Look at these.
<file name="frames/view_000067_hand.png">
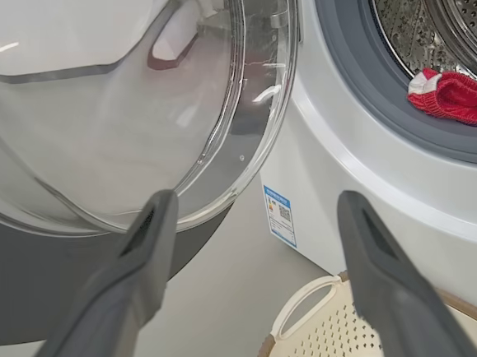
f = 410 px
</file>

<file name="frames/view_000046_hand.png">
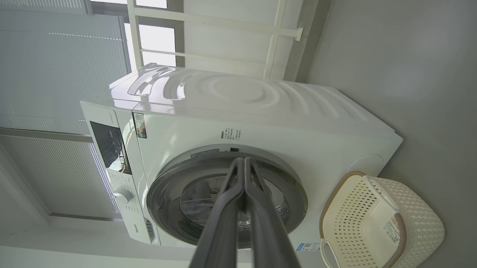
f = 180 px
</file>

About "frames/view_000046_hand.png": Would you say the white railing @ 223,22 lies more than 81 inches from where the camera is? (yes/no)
no
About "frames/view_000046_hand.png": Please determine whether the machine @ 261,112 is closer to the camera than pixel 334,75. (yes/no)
yes
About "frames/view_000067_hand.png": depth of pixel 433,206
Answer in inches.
Close to 17.3 inches.
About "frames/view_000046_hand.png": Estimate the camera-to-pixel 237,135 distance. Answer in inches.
Around 17.6 inches.
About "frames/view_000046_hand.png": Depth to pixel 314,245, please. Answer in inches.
29.5 inches.
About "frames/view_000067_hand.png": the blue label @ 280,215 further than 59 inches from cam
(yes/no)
no
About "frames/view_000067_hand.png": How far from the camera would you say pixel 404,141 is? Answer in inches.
I'd say 17.1 inches.
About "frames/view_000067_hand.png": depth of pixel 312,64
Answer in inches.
Looks like 19.1 inches.
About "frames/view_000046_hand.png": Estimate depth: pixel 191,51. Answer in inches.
Pixel 191,51 sits about 49.3 inches away.
